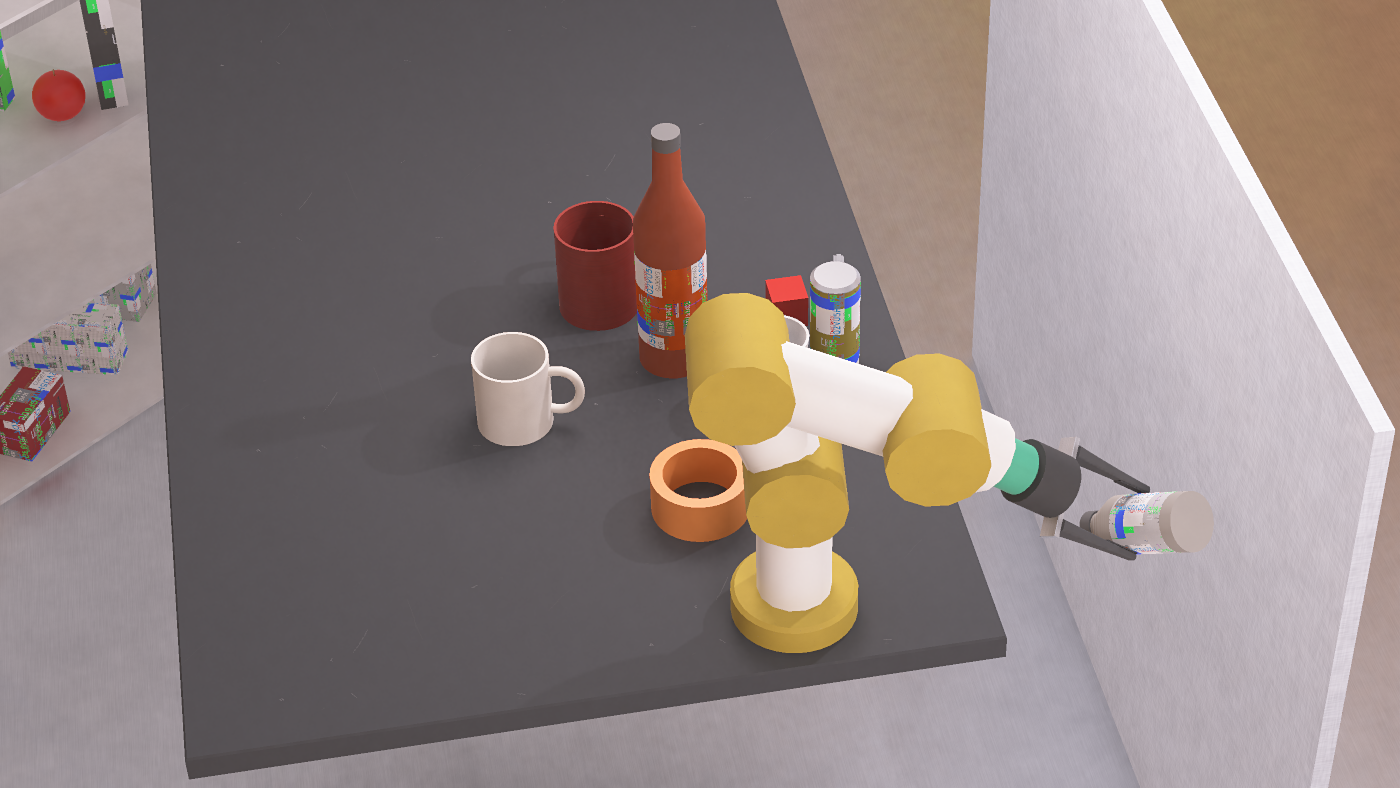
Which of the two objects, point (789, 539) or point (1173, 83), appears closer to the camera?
point (789, 539)

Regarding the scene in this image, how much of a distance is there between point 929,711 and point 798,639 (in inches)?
43.25

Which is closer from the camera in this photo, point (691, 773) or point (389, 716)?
point (389, 716)

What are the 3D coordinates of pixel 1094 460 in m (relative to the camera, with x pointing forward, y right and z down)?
(2.695, 0.375, 0.063)

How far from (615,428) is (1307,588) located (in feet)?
2.42

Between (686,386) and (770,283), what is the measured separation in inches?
6.28

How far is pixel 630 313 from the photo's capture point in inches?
123.23

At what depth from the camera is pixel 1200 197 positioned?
3088 millimetres

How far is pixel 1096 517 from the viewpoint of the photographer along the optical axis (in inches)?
108.61

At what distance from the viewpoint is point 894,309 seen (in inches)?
174.25

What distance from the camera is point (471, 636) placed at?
2781 mm

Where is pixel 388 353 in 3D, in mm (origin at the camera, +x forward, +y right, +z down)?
(3103, -341, -44)

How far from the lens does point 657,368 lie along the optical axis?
3.06 m

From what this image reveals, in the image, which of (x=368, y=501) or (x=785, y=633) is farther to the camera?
(x=368, y=501)

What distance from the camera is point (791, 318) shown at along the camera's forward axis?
299.8cm

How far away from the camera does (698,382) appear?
2.53 metres

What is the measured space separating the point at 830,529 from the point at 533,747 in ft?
3.98

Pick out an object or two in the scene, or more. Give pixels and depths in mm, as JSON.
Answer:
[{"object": "bottle", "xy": [1154, 522], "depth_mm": 2684}]
